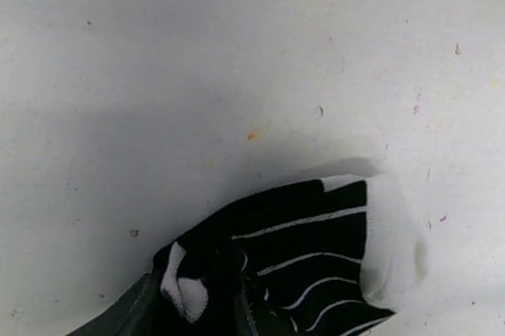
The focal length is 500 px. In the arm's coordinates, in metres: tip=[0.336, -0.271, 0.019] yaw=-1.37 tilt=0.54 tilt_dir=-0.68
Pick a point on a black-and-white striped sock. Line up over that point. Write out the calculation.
Black-and-white striped sock: at (302, 262)
Going straight down, the gripper lands at: (196, 286)
Offset right in the picture ≈ 0.034 m
Offset up in the picture ≈ 0.002 m
Picture right, in the arm's axes = (cos(yaw), sin(yaw)) = (cos(-1.37), sin(-1.37)) = (0.199, -0.980)
Picture up, in the arm's axes = (-sin(yaw), cos(yaw)) = (0.980, 0.199)
Move = offset right × picture right + offset up × picture up = 0.034 × (0.199, -0.980) + 0.002 × (0.980, 0.199) = (0.009, -0.033) m
New position = tip + move = (0.336, -0.271) + (0.009, -0.033) = (0.345, -0.304) m
Distance to move = √(0.009² + (-0.033)²) = 0.034 m
Already lined up (within 0.02 m)? 0.034 ≥ 0.02, so no
